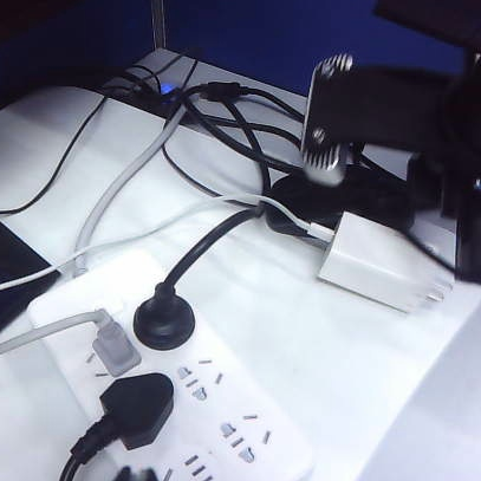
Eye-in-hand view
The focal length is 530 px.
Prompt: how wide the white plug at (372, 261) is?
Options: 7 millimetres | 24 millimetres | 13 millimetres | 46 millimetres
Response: 46 millimetres

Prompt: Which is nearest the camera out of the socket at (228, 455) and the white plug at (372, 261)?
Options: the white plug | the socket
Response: the socket

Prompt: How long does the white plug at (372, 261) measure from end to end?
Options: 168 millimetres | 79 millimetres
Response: 79 millimetres

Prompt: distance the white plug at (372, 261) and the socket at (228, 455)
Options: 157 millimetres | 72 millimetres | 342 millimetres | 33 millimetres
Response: 157 millimetres

